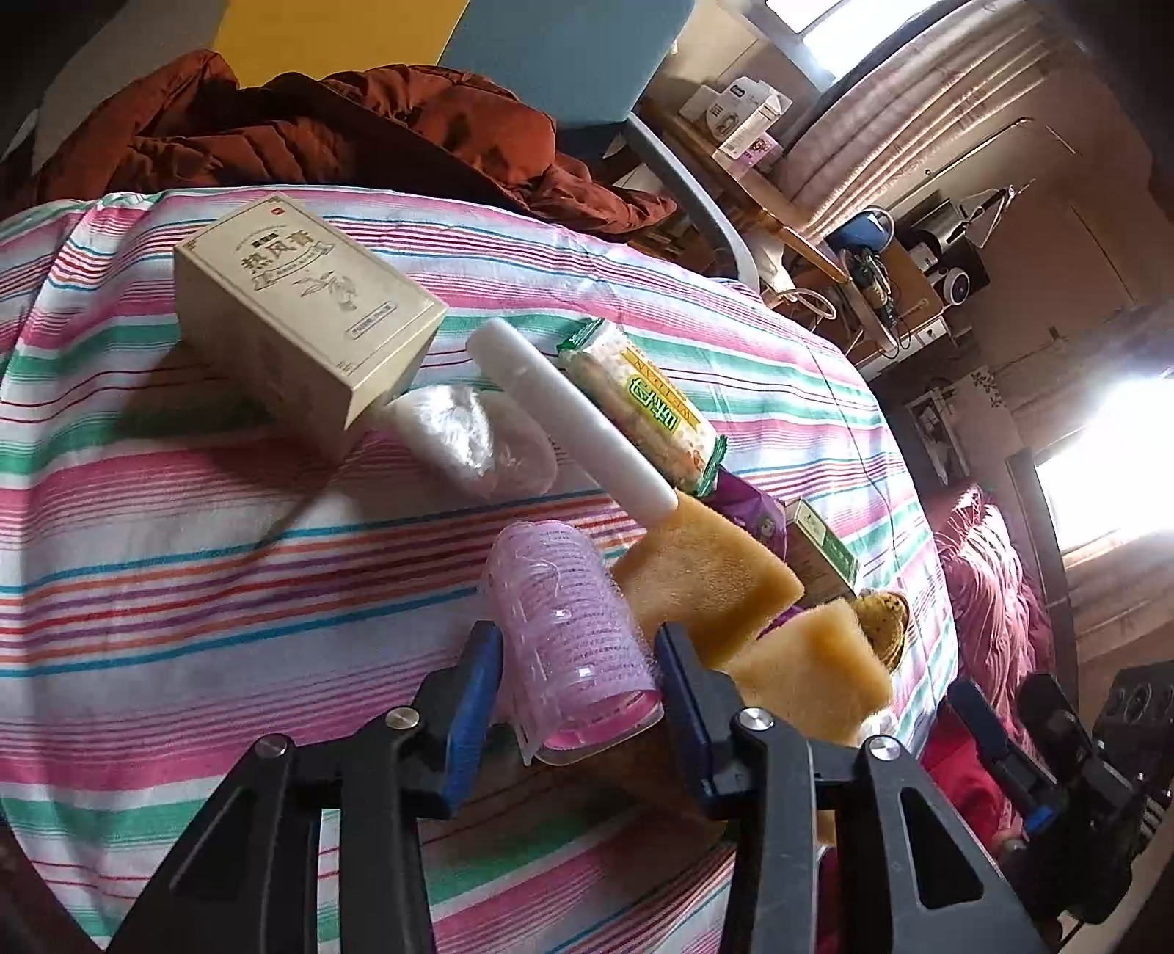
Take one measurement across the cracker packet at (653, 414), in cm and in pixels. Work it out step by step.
Actual size ≈ 11.3 cm
Edges: (573, 331), (716, 479)
Size in the image = sqrt((716 - 573)^2 + (479 - 331)^2) = 206 px
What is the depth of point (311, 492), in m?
0.137
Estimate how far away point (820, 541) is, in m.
0.250
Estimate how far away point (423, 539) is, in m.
0.156
